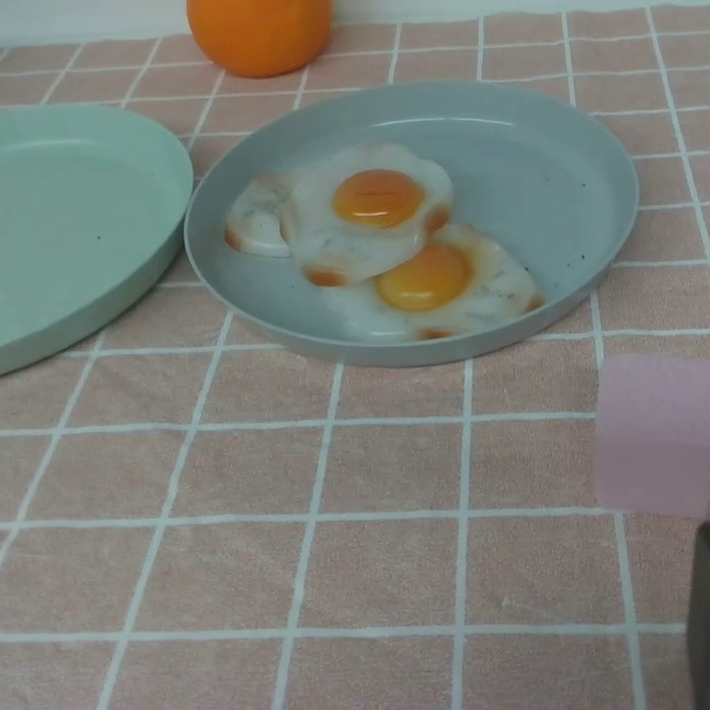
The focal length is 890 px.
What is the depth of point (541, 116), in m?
0.417
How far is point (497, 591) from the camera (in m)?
0.258
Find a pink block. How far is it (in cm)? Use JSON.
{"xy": [659, 390], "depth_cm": 26.6}
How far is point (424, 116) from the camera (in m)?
0.437
